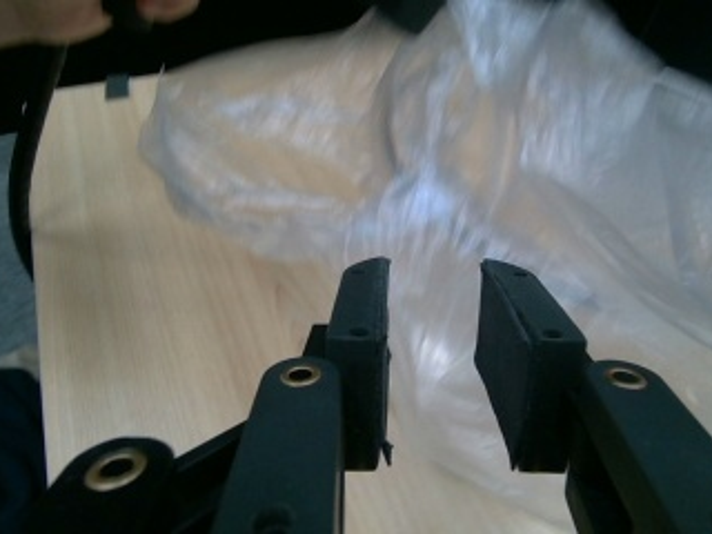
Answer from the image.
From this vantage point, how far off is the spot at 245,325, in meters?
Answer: Close to 0.303 m.
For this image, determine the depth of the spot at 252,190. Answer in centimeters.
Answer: Approximately 38.8 cm.
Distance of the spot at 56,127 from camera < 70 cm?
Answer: Yes
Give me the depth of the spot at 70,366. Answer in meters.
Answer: Around 0.282 m.
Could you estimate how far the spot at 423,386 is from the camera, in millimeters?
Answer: Roughly 276 mm.
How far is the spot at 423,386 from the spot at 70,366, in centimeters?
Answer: I get 19.9 cm.
